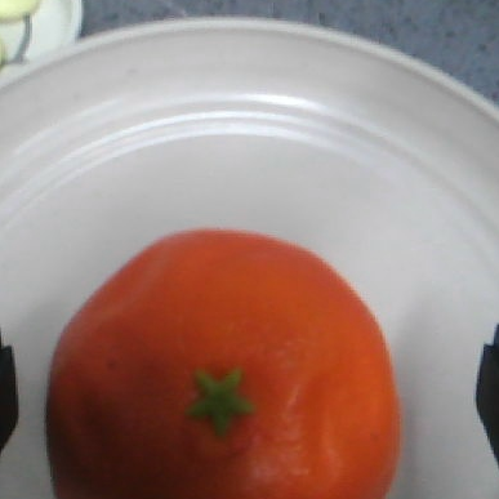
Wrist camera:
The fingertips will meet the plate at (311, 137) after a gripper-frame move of 2.0 cm to the right, 3.1 cm up and 8.1 cm forward.
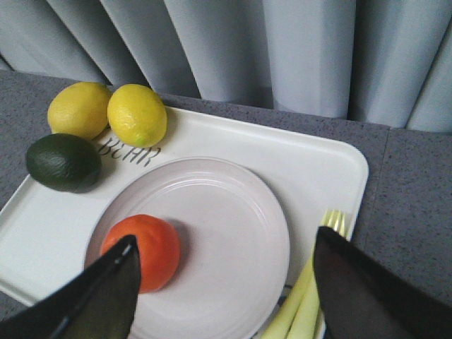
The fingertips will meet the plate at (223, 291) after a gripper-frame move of 0.3 cm to the left, 14.7 cm down and 15.2 cm forward.
